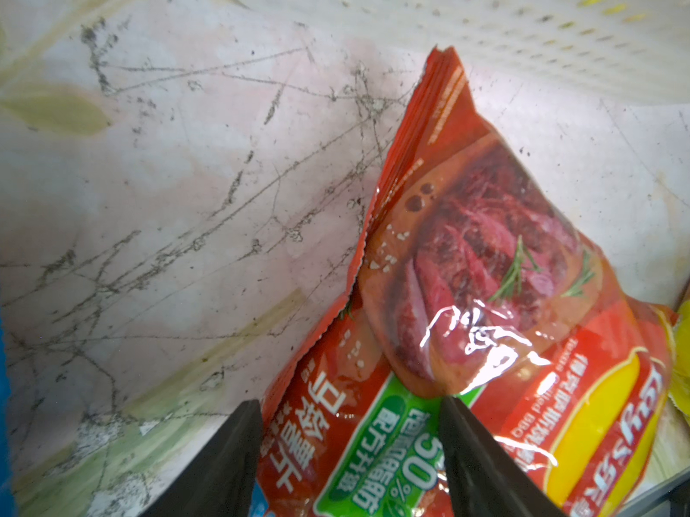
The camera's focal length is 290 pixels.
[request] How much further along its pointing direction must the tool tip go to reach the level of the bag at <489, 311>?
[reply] Approximately 1.4 cm.
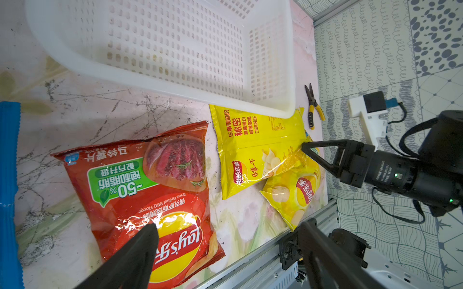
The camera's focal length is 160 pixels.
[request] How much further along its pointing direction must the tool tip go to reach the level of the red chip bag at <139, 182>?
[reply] Approximately 7.8 cm.
